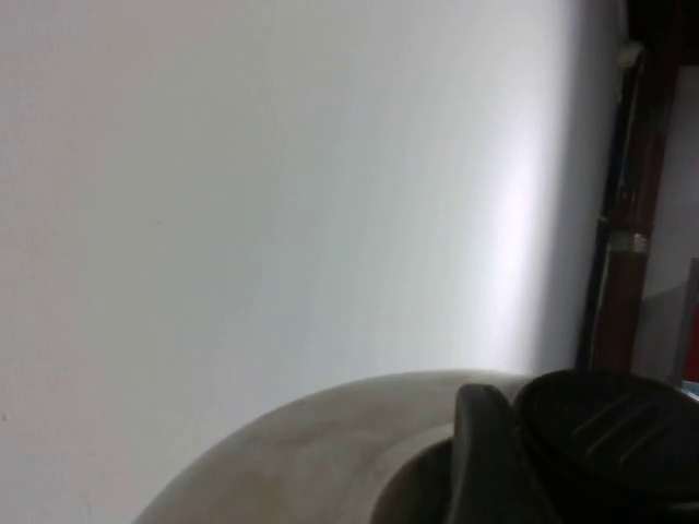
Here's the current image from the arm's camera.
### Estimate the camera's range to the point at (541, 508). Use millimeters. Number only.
74

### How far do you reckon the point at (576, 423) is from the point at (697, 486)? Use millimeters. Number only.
17

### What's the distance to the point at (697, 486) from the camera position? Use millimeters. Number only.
89

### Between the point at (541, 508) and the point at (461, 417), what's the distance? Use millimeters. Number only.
27

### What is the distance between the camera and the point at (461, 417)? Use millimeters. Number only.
100

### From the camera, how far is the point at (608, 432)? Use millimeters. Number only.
97

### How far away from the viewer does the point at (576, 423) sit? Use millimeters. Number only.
99

